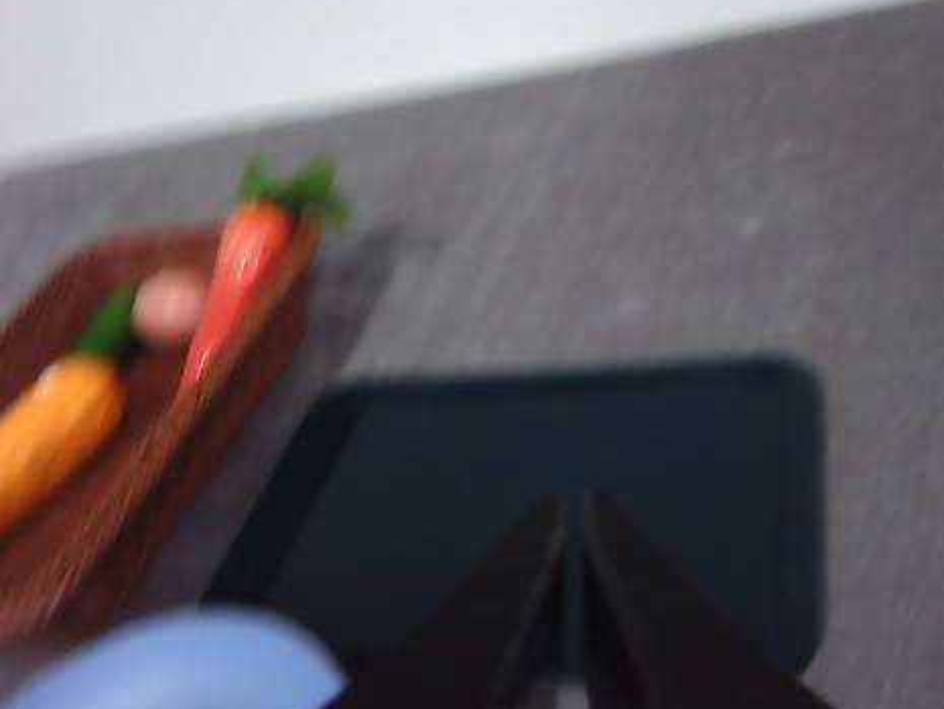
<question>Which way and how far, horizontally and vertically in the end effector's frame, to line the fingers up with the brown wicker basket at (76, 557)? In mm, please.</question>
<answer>Shift 207 millimetres to the left and 170 millimetres down.</answer>
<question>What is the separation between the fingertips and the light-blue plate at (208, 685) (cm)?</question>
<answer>31.7 centimetres in a straight line.</answer>
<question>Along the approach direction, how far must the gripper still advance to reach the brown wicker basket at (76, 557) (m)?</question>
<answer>It's 0.217 metres.</answer>
